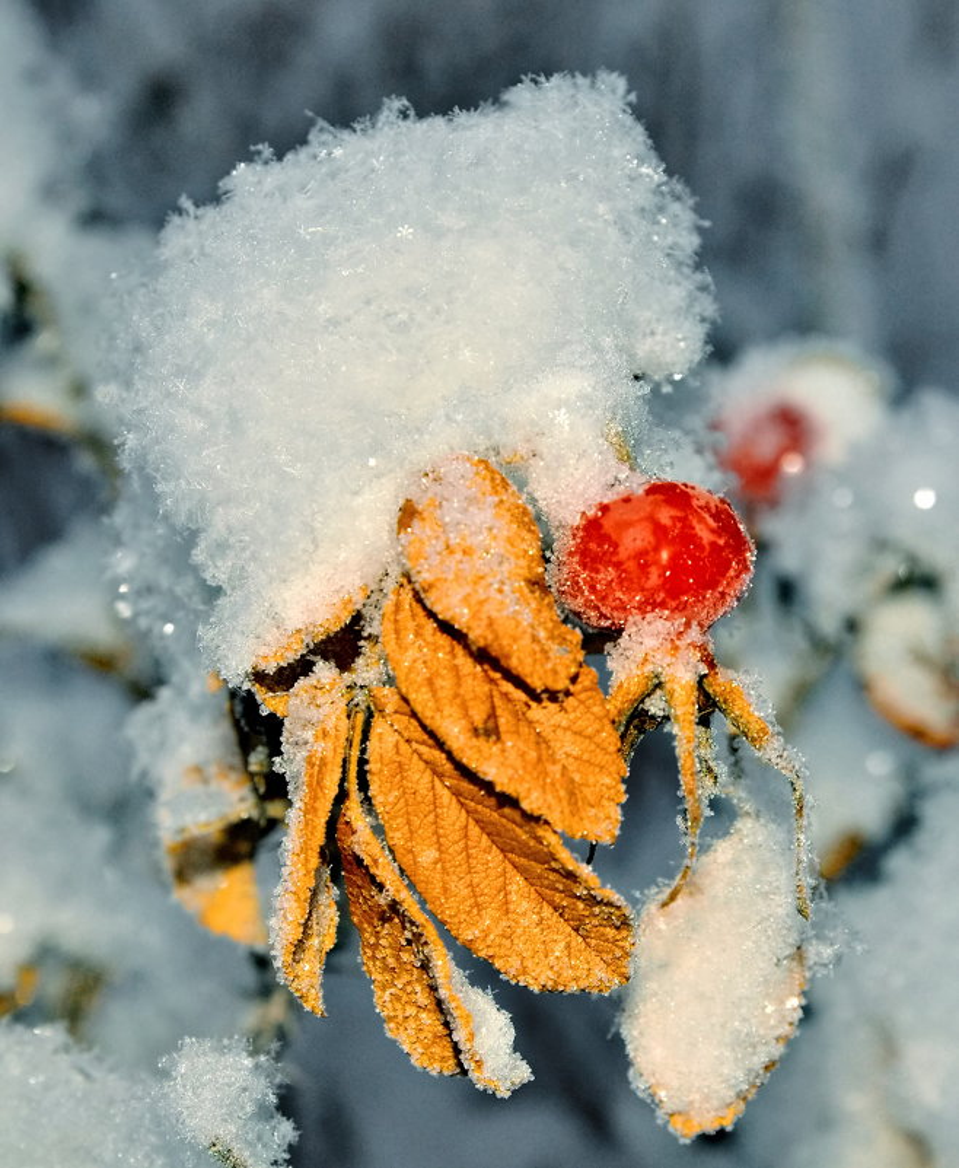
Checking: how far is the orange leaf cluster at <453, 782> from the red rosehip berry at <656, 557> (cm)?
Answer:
2.3 cm
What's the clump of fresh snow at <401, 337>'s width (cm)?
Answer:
5.4 cm
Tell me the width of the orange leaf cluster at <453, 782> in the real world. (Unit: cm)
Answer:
2.5 cm
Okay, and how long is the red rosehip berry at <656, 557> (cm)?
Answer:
1.5 cm
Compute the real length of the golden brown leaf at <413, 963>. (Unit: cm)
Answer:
2.6 cm
